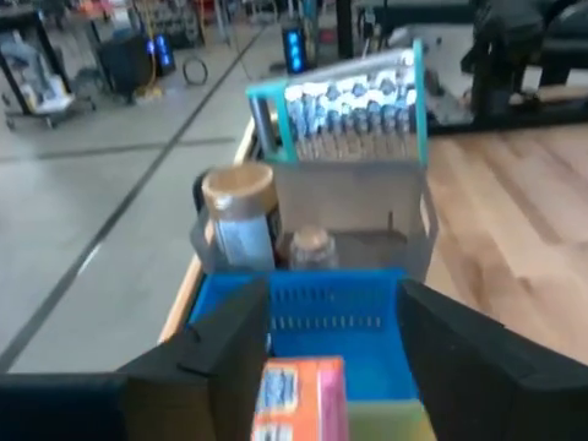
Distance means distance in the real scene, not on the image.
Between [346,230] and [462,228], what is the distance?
0.404ft

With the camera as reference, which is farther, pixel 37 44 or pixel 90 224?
pixel 37 44

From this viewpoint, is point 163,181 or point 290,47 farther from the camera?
point 290,47

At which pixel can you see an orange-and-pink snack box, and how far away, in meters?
(297, 401), 0.143 meters

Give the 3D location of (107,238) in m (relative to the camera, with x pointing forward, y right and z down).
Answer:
(2.031, -0.955, 0.091)

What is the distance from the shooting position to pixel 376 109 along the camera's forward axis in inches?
19.23

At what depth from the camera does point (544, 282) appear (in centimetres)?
34.2

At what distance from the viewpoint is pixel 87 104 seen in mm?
3836

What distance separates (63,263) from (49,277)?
0.302ft

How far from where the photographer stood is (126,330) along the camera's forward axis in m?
1.488

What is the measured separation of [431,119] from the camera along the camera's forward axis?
624mm

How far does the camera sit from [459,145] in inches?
22.89

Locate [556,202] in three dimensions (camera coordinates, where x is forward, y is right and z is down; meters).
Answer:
(0.437, 0.294, -0.020)

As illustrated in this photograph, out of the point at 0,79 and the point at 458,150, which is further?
the point at 0,79

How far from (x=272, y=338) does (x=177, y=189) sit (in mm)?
2192

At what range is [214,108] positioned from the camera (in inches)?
141.94

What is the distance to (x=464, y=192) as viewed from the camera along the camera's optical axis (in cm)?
47.4

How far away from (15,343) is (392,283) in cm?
170.8
